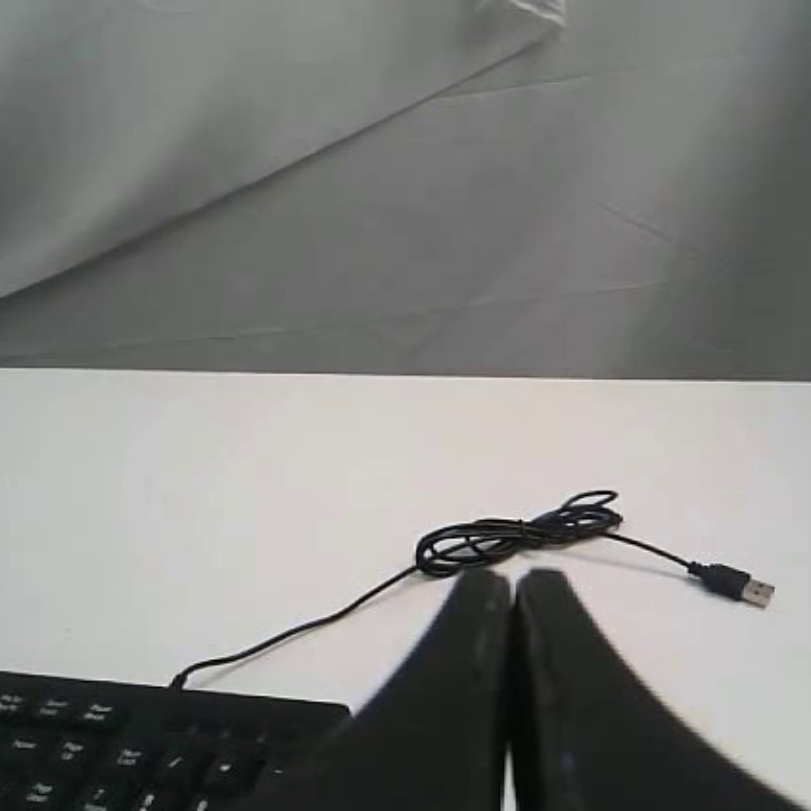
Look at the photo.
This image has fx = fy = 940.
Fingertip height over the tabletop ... 198 millimeters
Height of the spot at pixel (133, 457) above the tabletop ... 0 millimeters
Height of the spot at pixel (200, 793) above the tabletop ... 22 millimeters
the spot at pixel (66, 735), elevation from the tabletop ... 23 millimeters
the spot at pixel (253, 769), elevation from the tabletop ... 21 millimeters
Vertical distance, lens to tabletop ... 280 millimeters
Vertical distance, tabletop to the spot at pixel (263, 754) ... 22 millimeters
